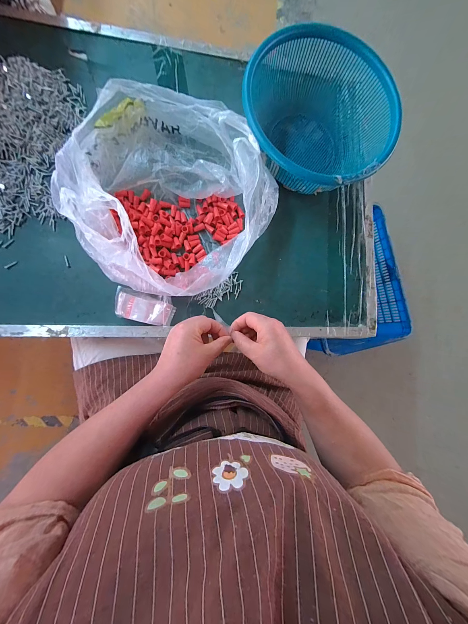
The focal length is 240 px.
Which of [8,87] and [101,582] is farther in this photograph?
[8,87]

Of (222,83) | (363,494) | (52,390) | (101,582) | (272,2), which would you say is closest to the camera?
(101,582)

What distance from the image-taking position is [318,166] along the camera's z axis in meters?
0.524

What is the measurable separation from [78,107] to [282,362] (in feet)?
1.950

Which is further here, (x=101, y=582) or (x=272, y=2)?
(x=272, y=2)

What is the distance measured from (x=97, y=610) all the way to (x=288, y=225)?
1.790 feet

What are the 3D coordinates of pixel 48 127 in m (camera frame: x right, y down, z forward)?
(-0.334, -0.334, 0.427)

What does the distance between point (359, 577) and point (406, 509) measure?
116 millimetres

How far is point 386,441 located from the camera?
1.387 metres

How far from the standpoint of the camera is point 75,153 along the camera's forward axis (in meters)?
0.344

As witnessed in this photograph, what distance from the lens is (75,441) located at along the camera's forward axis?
0.280m

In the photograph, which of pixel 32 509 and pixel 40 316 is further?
pixel 40 316

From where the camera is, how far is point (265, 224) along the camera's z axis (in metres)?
0.440

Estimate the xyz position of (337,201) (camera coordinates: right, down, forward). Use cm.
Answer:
(22.8, -24.4, 52.1)

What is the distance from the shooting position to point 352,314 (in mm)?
510

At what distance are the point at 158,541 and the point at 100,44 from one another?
0.777 m

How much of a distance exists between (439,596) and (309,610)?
96mm

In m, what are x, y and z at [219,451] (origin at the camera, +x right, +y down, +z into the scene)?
(-0.015, 0.142, 0.240)

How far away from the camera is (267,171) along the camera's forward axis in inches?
16.61

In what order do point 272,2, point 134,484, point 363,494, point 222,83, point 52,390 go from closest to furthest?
1. point 134,484
2. point 363,494
3. point 222,83
4. point 52,390
5. point 272,2

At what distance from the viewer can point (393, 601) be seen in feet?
0.506

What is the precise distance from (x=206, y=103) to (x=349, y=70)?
0.931 ft

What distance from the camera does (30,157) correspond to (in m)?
0.426
